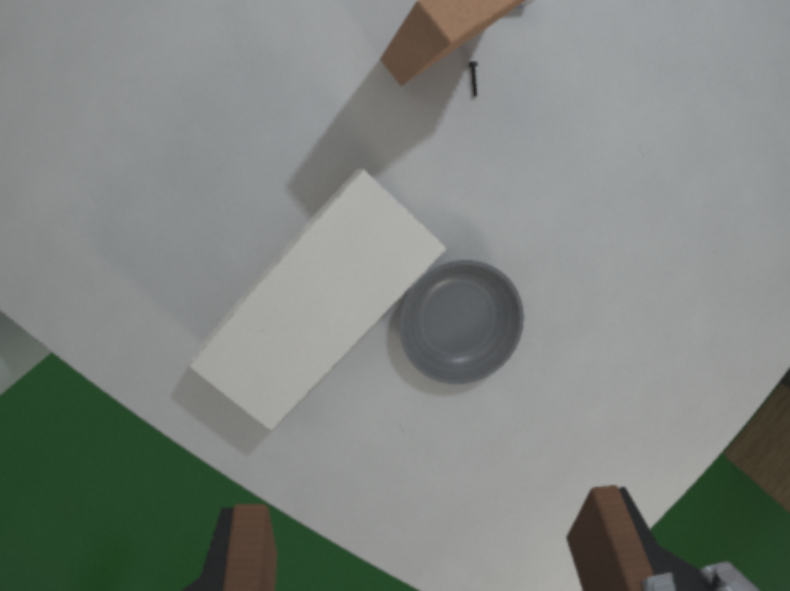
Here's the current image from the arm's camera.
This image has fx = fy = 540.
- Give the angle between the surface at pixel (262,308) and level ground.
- 0 degrees
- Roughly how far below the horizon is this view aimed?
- 74 degrees
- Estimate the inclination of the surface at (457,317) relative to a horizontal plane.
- 0 degrees
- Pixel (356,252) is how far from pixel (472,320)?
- 4 in
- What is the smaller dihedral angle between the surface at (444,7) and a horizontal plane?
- 0 degrees
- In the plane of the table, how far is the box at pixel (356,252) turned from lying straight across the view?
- 46 degrees
